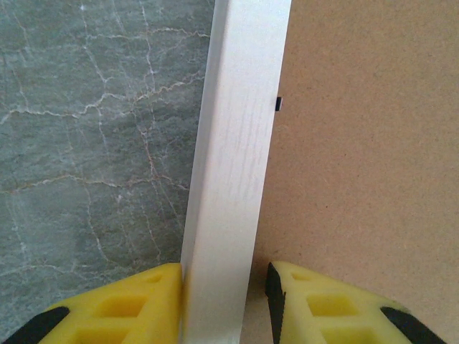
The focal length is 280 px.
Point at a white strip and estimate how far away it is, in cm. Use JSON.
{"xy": [249, 28], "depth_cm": 7.9}
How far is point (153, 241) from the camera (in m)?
0.103
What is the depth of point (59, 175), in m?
0.092
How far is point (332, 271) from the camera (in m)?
0.115
